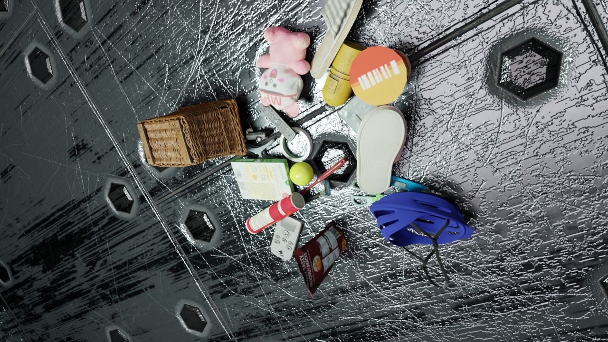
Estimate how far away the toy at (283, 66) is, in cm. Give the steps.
Edge pixels: (296, 31), (276, 109)
Actual span across the line of sight: about 20.3 cm
Span in the image = sqrt((296 - 276)^2 + (109 - 31)^2) = 81 px
Focal length: about 440 px
Depth = focal length * actual span / span in the image = 440 * 20.3 / 81 = 110.3 cm
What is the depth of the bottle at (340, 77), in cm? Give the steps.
Edge pixels: (354, 42), (332, 106)
Actual span across the line of sight: about 16.2 cm
Span in the image = sqrt((354 - 332)^2 + (106 - 42)^2) = 68 px
Depth = focal length * actual span / span in the image = 440 * 16.2 / 68 = 104.8 cm
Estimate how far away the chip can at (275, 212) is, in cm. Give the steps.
Edge pixels: (246, 228), (303, 197)
Actual span across the line of sight: about 18.7 cm
Span in the image = sqrt((303 - 246)^2 + (228 - 197)^2) = 65 px
Depth = focal length * actual span / span in the image = 440 * 18.7 / 65 = 126.6 cm
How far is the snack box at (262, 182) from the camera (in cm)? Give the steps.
Edge pixels: (235, 179), (290, 179)
Actual span across the line of sight: about 15.6 cm
Span in the image = 290 - 235 = 55 px
Depth = focal length * actual span / span in the image = 440 * 15.6 / 55 = 124.8 cm
